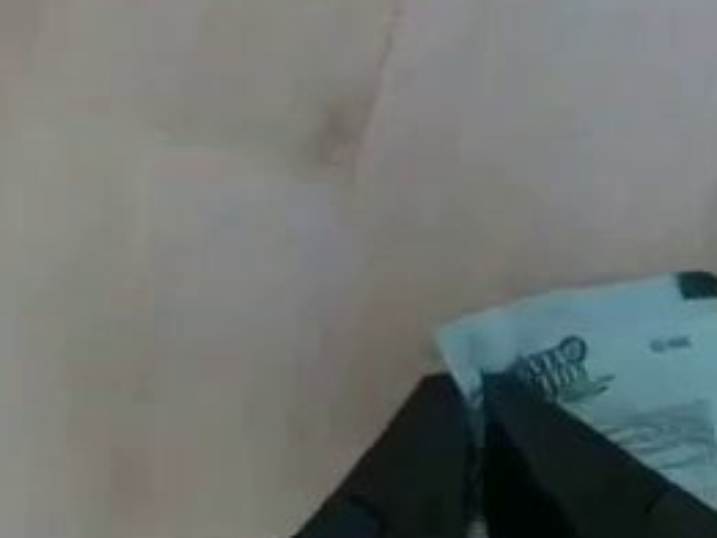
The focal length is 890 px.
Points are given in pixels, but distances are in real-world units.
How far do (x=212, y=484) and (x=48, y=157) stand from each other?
48mm

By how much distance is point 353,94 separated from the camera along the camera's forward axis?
115mm

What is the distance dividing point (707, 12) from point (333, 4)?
48 millimetres

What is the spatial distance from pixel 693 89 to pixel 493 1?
1.10 inches

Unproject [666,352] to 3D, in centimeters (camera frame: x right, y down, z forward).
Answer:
(3.8, 1.0, 10.8)

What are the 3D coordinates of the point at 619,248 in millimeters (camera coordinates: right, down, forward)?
(33, -3, 113)

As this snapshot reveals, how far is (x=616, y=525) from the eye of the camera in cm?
6.8

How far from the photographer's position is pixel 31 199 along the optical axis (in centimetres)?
11.8

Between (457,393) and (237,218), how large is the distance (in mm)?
37

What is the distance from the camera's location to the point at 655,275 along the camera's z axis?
112 millimetres

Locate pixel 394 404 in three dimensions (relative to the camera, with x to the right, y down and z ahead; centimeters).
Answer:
(0.5, 1.7, 11.5)

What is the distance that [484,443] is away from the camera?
0.093 meters

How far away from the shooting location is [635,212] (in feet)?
0.369

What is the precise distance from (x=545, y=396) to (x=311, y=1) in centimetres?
5.8

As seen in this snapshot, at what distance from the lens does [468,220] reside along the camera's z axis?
0.374 ft

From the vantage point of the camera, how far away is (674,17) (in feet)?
0.366

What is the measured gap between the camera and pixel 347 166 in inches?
4.52

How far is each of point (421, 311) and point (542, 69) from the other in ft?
0.114
